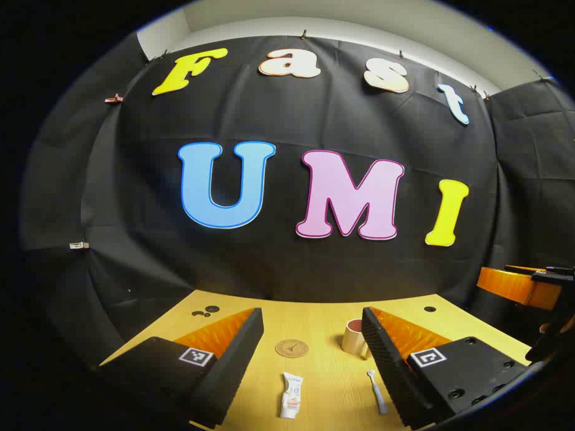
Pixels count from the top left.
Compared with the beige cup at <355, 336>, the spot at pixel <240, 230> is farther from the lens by 27.5 cm.
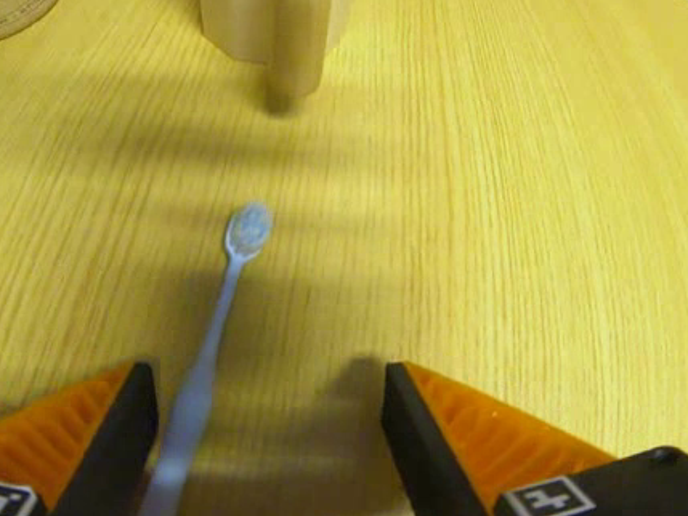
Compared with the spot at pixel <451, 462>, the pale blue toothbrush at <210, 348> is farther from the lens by 5.7 cm.
